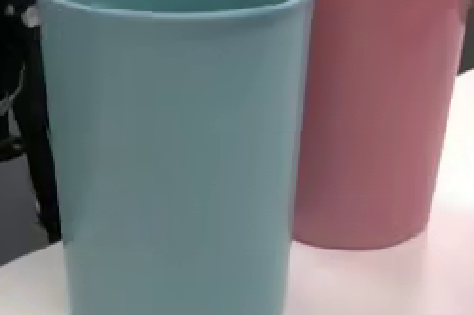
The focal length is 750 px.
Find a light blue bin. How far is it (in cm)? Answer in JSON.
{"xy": [177, 150], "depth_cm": 38.6}
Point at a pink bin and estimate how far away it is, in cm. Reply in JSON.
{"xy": [376, 74], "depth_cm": 50.4}
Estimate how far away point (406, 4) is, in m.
0.482
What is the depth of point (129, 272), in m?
0.427
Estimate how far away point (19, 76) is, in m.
0.847
